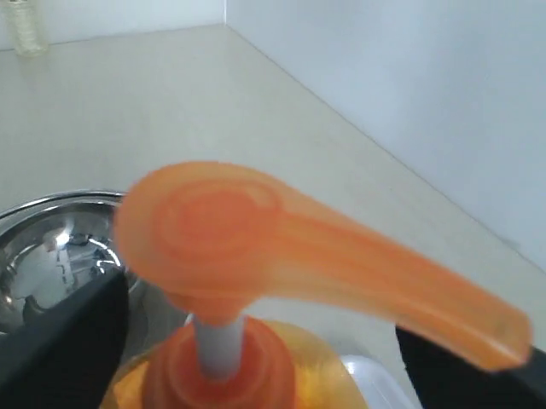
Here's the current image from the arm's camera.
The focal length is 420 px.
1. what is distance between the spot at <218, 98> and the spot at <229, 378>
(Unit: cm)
69.6 cm.
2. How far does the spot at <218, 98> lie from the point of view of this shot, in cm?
75.6 cm.
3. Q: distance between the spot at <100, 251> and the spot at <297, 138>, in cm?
37.8 cm.
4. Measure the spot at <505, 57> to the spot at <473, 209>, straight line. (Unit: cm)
18.9 cm.
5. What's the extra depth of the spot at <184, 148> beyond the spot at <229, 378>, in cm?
52.3 cm.
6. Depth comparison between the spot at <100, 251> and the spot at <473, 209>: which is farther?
The spot at <473, 209>.
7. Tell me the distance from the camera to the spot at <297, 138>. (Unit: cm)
66.8 cm.
